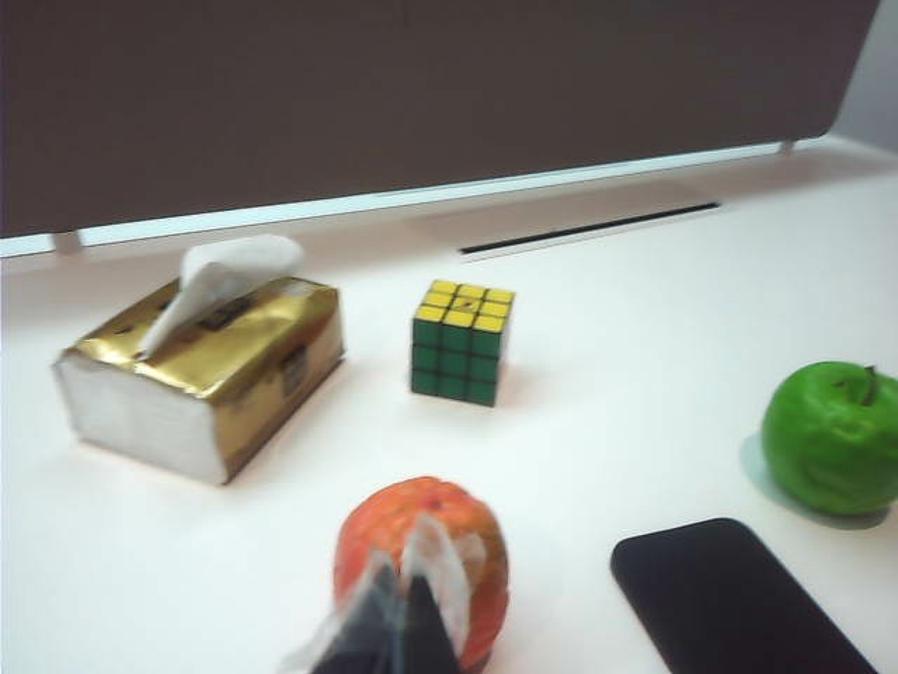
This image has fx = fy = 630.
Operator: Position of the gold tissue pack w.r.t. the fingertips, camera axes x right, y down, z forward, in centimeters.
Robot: (-12.4, -0.2, 22.2)
